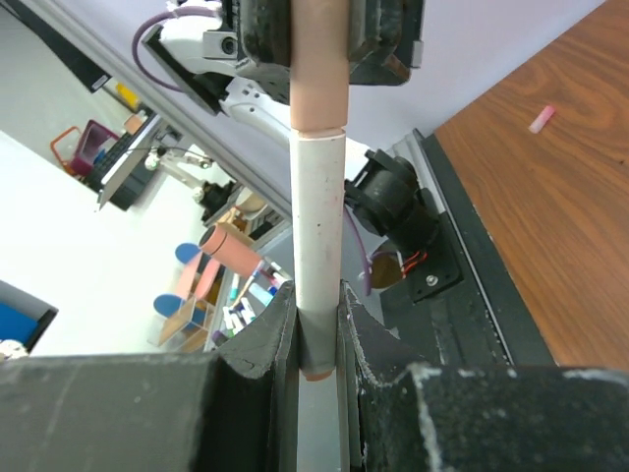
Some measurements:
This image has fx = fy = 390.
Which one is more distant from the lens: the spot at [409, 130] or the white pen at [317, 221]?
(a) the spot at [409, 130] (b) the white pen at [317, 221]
(a) the spot at [409, 130]
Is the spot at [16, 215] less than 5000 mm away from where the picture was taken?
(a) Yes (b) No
(a) Yes
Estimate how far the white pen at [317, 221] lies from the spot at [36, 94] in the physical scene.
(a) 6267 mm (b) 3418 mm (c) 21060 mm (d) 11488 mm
(b) 3418 mm
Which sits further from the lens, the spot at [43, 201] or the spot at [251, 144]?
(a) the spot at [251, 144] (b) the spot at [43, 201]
(b) the spot at [43, 201]
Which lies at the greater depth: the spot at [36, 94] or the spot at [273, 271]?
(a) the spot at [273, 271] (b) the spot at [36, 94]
(b) the spot at [36, 94]
